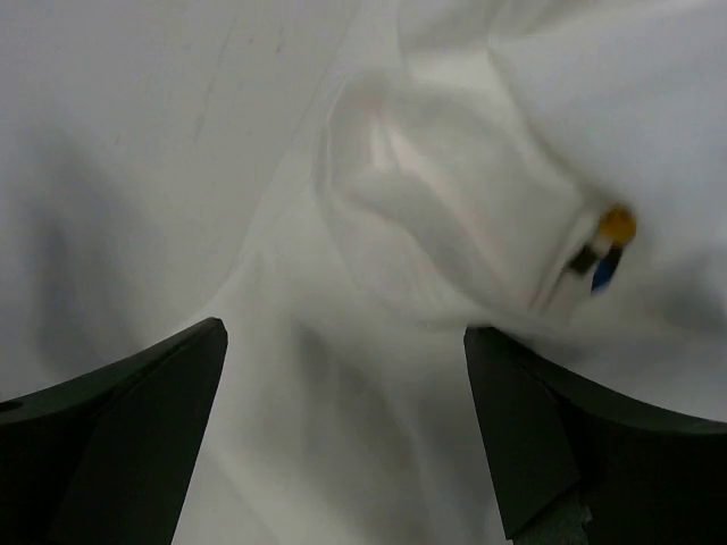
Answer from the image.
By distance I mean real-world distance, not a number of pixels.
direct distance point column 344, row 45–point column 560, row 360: 158mm
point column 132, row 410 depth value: 89mm
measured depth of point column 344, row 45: 193mm
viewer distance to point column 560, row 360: 162mm
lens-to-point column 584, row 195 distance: 153mm
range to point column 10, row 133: 311mm
